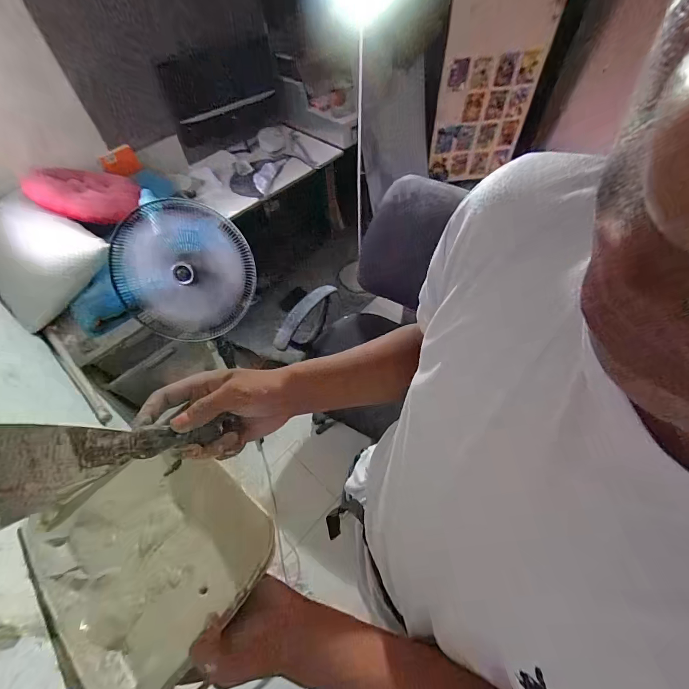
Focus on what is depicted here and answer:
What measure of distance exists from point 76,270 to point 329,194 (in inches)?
44.99

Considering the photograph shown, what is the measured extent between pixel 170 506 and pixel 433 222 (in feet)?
3.13

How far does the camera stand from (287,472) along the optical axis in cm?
138.1

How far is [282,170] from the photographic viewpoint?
155.5 centimetres

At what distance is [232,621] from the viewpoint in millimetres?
311

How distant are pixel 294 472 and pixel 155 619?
1.06m

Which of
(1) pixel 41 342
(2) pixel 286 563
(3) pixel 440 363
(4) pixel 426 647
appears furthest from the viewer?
(2) pixel 286 563

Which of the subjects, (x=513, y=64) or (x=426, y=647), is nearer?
(x=426, y=647)

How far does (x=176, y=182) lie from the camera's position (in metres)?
1.47

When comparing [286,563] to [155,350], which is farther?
[155,350]

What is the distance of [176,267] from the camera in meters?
1.07

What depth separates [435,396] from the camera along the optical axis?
265 millimetres

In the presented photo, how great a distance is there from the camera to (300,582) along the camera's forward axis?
3.925 feet

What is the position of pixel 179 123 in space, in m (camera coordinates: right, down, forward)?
(-0.742, -0.992, 1.544)

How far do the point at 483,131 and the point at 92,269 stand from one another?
1.99 meters

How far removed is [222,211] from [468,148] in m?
1.46

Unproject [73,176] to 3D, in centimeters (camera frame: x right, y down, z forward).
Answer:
(-97.5, -60.4, 123.6)

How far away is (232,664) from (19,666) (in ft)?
0.54

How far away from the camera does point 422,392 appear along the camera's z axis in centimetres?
29.0

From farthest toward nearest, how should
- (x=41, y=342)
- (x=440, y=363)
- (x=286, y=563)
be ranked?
(x=286, y=563) > (x=41, y=342) > (x=440, y=363)

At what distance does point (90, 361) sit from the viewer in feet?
4.04

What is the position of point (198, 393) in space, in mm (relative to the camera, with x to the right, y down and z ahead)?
(-140, 47, 329)
